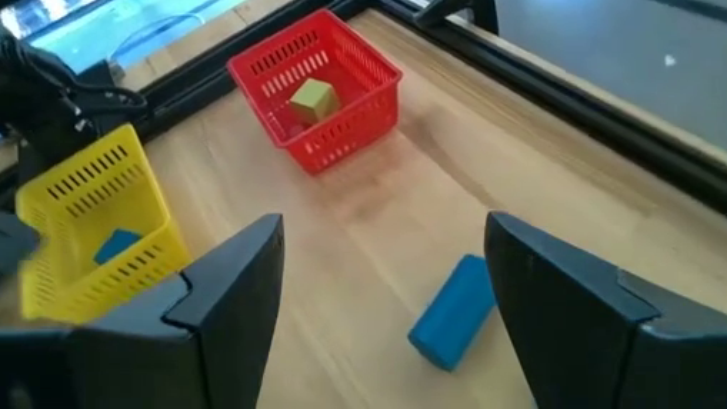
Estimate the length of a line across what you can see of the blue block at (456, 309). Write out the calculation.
Real size ≈ 2.9 cm
Edge pixels: (436, 296), (481, 326)
Size in pixels = √((481 - 436)² + (326 - 296)²) = 54 px
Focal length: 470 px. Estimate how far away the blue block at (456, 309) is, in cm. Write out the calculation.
Distance = focal length · real size / size in pixels = 470 · 2.9 / 54 = 25.2 cm
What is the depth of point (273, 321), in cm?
9.5
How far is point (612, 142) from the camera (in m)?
0.33
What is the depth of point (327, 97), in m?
0.42
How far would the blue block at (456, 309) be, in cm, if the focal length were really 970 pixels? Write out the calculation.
Distance = focal length · real size / size in pixels = 970 · 2.9 / 54 = 52.1 cm
